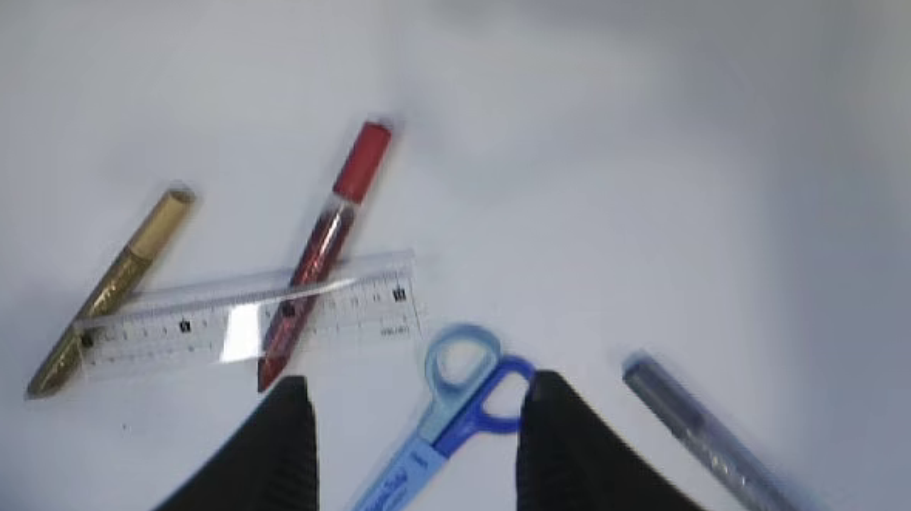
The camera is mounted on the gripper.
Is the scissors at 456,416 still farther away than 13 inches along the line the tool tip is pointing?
No.

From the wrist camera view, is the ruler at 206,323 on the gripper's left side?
Yes.

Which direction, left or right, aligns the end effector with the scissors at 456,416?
Right.

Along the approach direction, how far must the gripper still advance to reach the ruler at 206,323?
~7.5 inches.

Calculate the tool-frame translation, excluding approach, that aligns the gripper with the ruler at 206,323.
3.4 inches left; 3.9 inches down.

